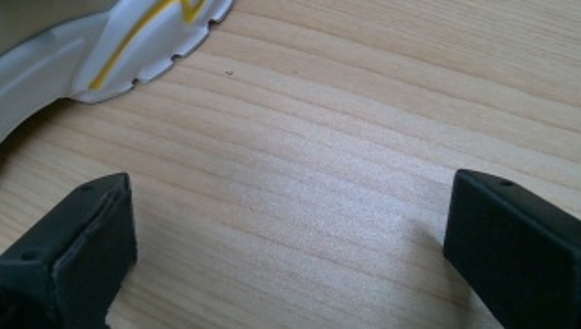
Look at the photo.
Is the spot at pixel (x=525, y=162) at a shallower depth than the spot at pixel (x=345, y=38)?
yes
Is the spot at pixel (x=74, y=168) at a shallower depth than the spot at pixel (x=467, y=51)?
yes
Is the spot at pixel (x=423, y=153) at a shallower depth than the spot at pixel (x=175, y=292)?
no
